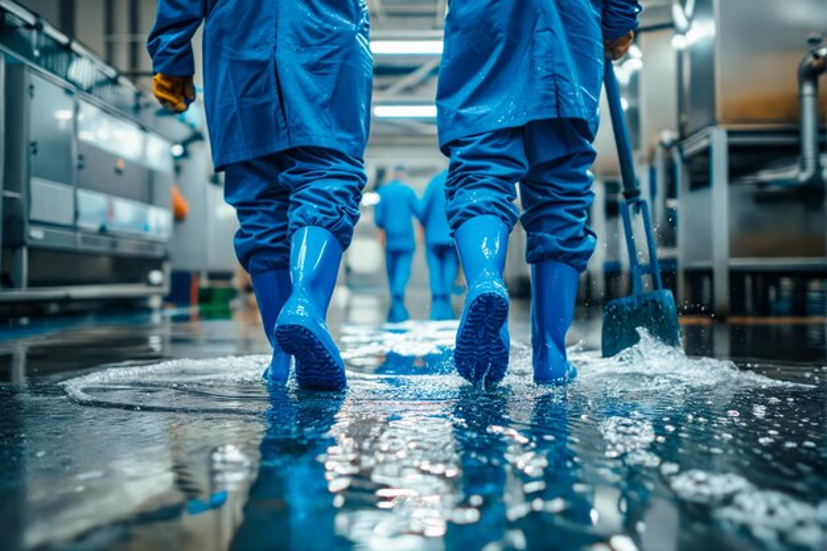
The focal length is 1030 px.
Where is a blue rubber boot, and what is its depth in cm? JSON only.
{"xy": [484, 301], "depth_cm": 201.6}
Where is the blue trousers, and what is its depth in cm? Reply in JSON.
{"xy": [539, 184], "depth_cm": 238.3}
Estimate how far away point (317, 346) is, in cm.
204.7
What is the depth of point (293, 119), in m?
2.20
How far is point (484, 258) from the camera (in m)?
2.15
